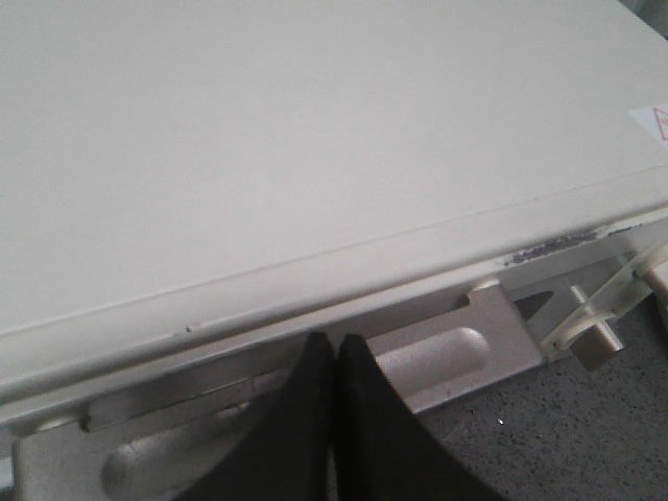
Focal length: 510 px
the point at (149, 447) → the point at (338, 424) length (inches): 1.8
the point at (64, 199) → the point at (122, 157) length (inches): 0.8
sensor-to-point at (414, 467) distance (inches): 2.6
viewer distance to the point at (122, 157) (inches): 5.5
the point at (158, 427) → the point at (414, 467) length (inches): 2.8
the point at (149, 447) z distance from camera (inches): 4.4
